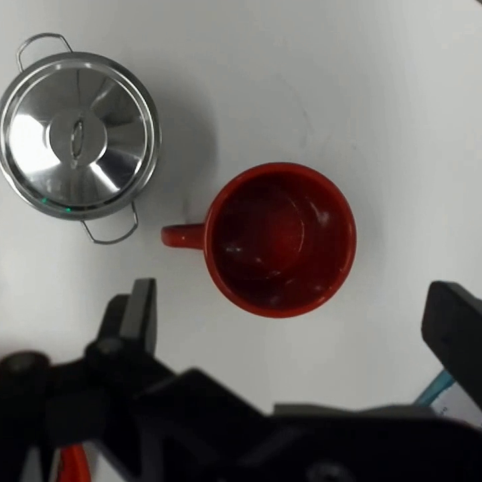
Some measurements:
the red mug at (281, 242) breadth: 9.0 cm
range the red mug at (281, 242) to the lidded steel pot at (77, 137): 16.4 cm
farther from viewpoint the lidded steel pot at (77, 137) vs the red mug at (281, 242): The red mug
